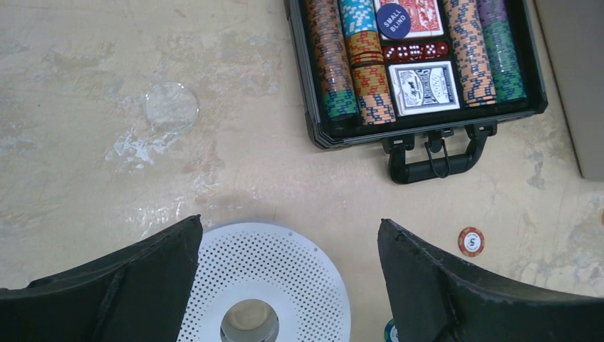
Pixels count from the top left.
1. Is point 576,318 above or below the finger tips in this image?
Below.
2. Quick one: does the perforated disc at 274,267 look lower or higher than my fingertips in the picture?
Lower.
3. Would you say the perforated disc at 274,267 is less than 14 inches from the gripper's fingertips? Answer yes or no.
Yes.
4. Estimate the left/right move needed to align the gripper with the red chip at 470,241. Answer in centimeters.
23.1 to the right
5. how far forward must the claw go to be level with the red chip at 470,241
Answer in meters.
0.125
